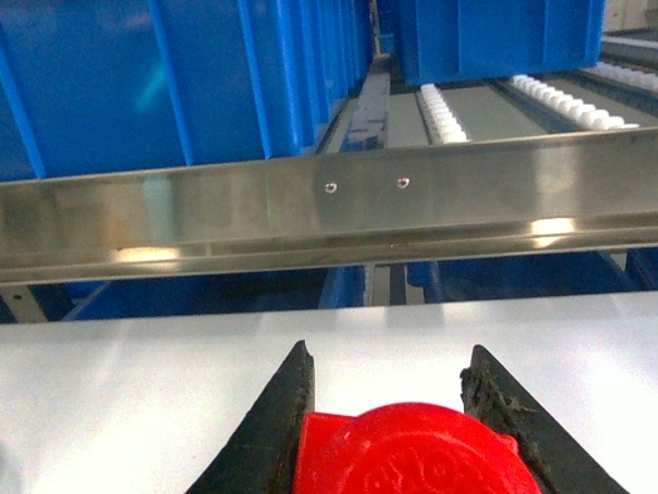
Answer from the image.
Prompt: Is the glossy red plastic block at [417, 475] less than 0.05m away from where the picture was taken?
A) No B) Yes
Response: A

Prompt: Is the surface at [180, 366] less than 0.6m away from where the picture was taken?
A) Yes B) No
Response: A

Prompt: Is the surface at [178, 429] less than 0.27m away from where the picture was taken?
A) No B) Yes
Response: A

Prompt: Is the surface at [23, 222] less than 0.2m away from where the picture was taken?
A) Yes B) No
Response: B

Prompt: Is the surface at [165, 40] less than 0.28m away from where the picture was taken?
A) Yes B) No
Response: B

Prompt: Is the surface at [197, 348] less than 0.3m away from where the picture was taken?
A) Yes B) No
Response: B

